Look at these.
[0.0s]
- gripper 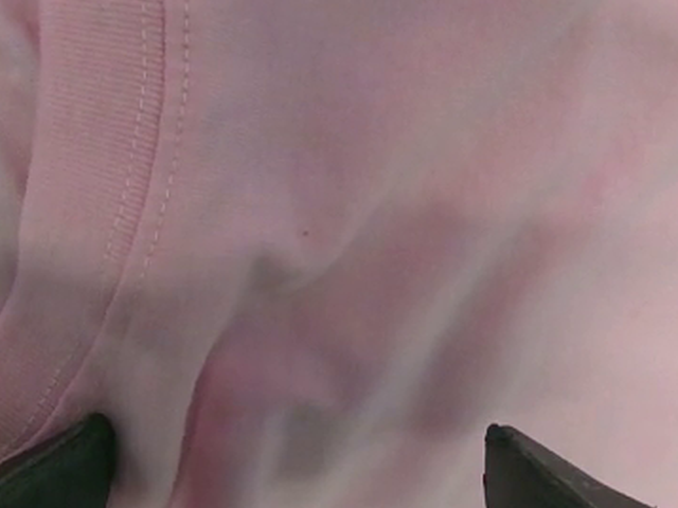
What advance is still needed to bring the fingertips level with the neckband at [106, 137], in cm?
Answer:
2.7 centimeters forward.
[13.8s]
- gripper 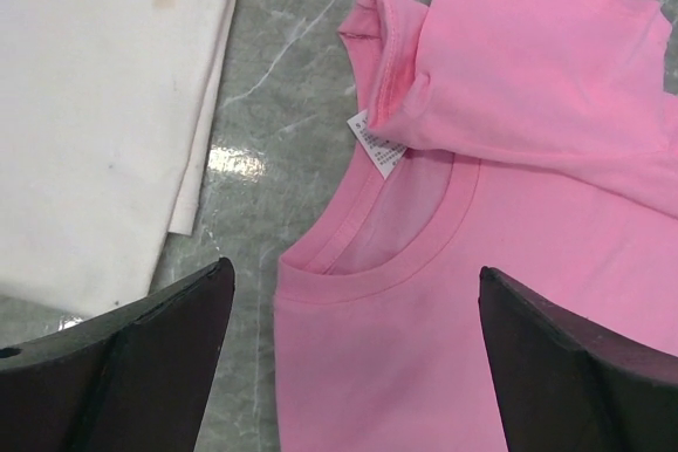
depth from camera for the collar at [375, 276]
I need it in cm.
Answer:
I'd say 28.4 centimeters.
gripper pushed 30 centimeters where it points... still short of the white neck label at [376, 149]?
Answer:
No.
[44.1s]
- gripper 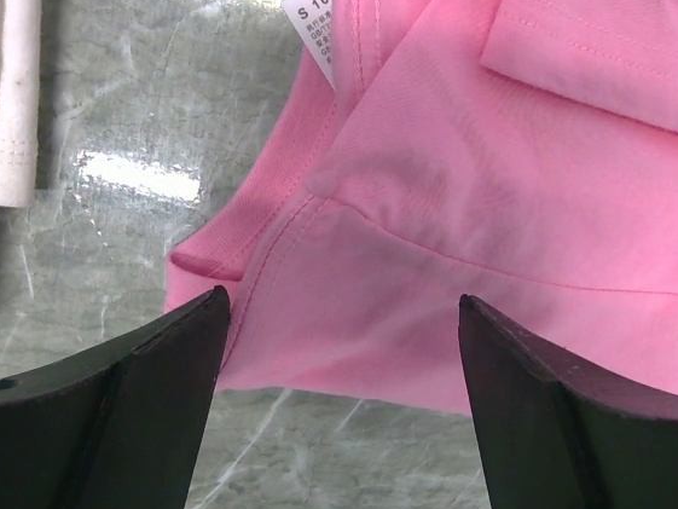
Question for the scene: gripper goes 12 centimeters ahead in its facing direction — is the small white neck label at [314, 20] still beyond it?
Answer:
No.
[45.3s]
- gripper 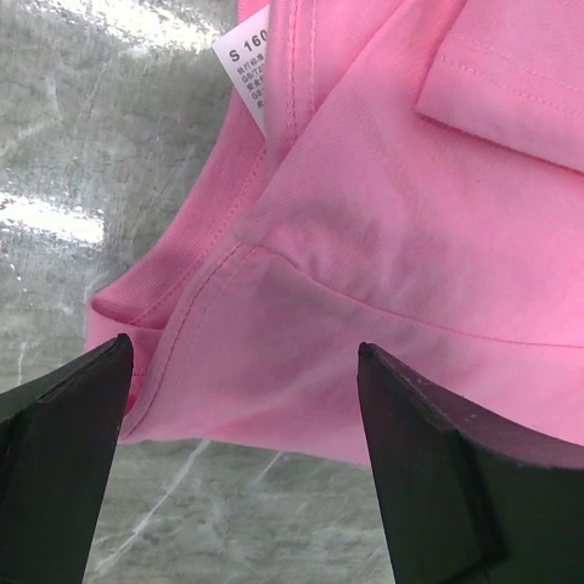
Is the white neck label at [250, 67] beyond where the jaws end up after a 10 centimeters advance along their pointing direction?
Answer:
No.
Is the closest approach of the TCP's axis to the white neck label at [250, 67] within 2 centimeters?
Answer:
No.
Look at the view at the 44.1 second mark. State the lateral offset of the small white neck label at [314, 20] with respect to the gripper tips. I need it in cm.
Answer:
It's 0.9 centimeters left.
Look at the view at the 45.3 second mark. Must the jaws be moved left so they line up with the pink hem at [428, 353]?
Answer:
No.
